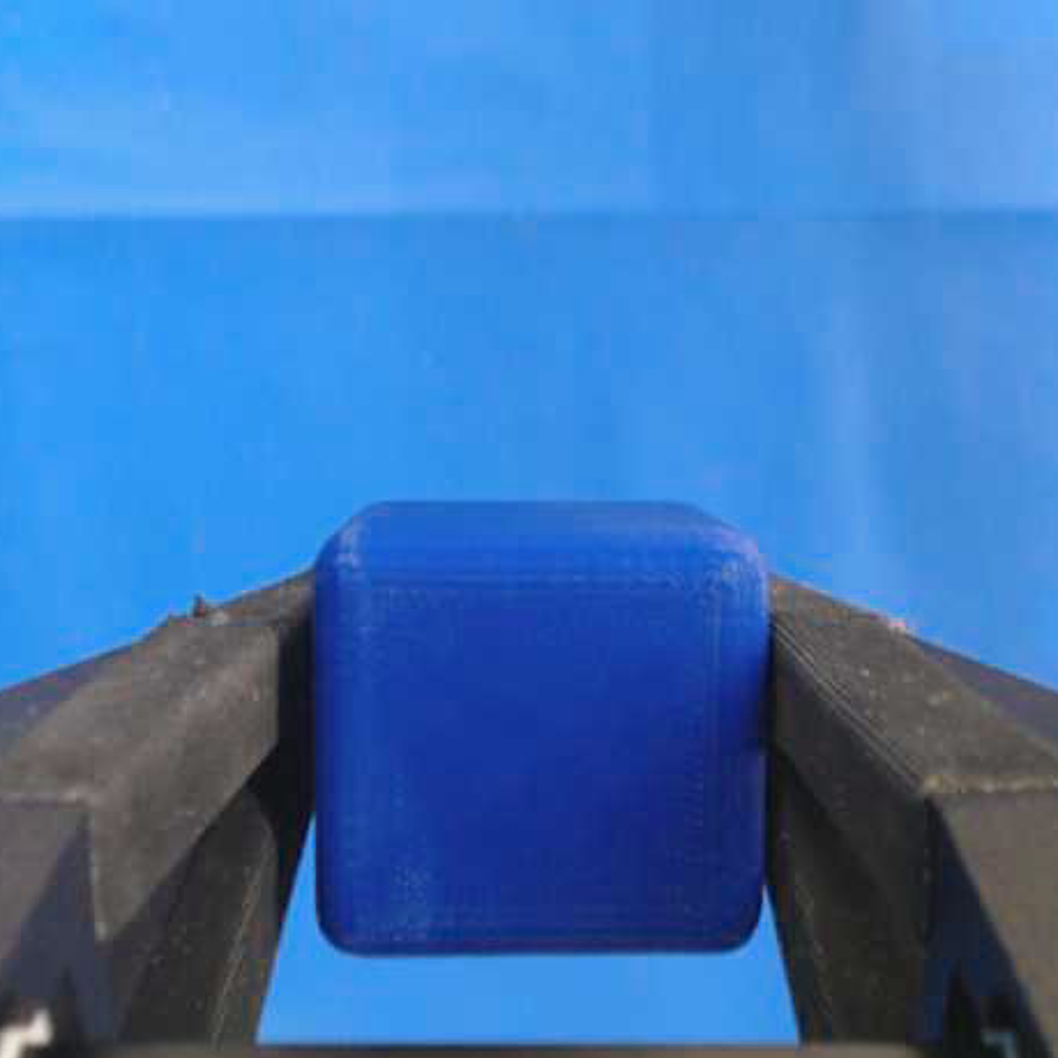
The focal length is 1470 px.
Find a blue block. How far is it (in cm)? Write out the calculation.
Location: (545, 669)
Edge pixels: (316, 728), (761, 728)
Size in pixels = 761 - 316 = 445 px
Actual size ≈ 4.1 cm
Distance from the camera = focal length × actual size / size in pixels = 1470 × 4.1 / 445 = 13.5 cm
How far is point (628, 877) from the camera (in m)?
0.14
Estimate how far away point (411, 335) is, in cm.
39.3
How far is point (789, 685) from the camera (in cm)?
13.3
